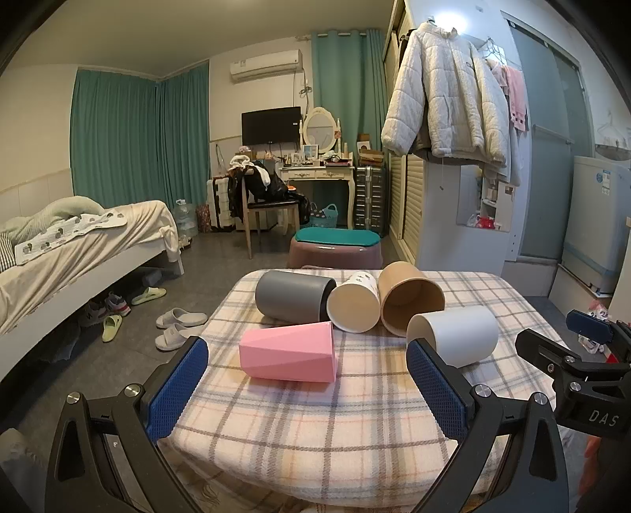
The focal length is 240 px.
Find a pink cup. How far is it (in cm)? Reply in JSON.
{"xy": [290, 351], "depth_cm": 22.1}
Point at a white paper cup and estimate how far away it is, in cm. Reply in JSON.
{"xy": [355, 302], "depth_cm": 30.6}
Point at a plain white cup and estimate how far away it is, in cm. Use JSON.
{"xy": [454, 336], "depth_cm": 20.4}
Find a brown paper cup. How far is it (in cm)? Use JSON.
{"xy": [410, 296], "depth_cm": 34.0}
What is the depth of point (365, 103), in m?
2.196
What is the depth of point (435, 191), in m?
1.075
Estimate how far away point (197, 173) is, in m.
2.958
